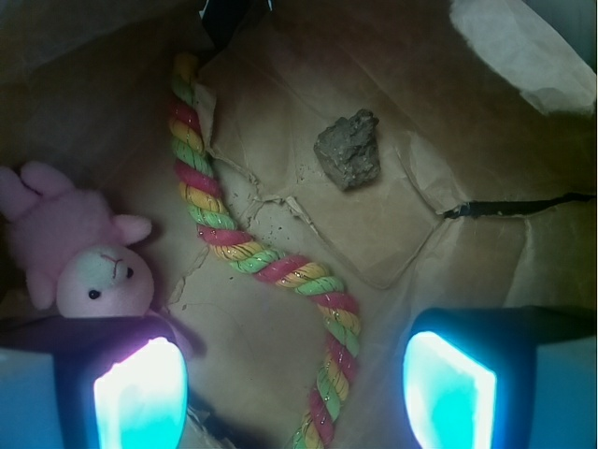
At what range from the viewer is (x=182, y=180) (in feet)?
0.503

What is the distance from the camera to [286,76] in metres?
0.168

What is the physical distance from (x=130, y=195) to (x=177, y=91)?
59 millimetres

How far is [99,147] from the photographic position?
0.494 feet

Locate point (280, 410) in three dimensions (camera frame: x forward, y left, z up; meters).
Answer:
(0.156, 0.002, -0.094)

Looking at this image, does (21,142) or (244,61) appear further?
(244,61)

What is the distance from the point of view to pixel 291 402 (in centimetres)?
15.7

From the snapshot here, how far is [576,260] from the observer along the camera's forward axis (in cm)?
9.7

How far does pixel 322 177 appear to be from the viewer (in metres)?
0.173

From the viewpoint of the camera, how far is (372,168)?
0.520 ft

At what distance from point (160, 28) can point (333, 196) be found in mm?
122

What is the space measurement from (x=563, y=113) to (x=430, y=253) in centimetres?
10.6

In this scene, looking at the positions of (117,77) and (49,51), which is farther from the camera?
(117,77)

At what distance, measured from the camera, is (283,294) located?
16.5cm

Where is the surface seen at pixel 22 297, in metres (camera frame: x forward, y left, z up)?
(0.135, 0.123, -0.033)

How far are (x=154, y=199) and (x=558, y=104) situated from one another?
0.546 ft

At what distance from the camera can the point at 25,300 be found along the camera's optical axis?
0.135 m

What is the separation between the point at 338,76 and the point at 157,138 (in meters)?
0.102

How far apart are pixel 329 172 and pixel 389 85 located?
5.2 cm

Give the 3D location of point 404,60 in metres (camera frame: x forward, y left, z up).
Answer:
(0.131, -0.053, 0.074)
